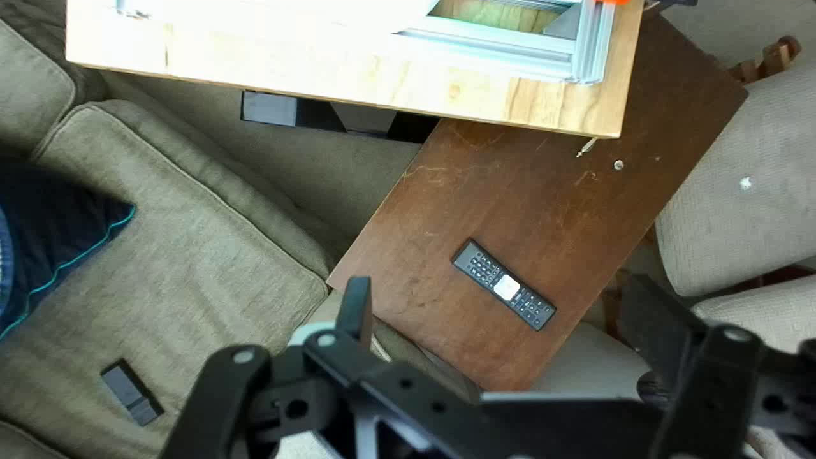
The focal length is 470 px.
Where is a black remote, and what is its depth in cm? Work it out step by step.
Location: (474, 260)
Edges: (460, 250), (547, 320)
Size in pixels = √((547 − 460)² + (320 − 250)²) = 112 px
Actual size ≈ 18.6 cm
Distance = focal length × actual size ÷ size in pixels = 470 × 18.6 ÷ 112 = 78.1 cm
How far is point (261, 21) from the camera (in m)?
0.466
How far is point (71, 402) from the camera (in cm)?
87.1
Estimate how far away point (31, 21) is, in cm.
84.9
